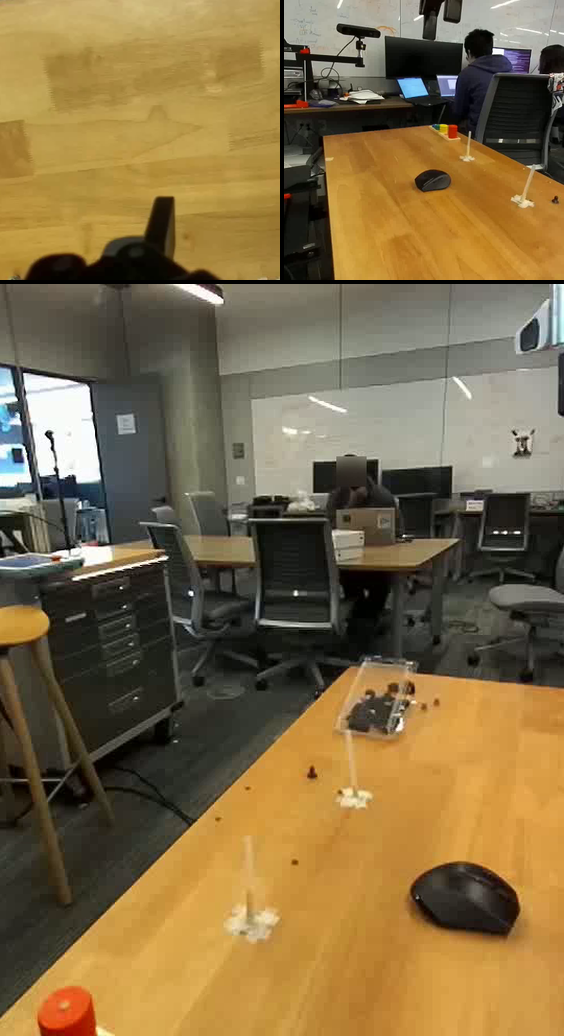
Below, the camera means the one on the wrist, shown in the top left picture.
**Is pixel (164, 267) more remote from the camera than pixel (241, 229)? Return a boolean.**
False

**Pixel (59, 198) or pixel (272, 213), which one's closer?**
pixel (272, 213)

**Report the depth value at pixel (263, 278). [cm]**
53.5

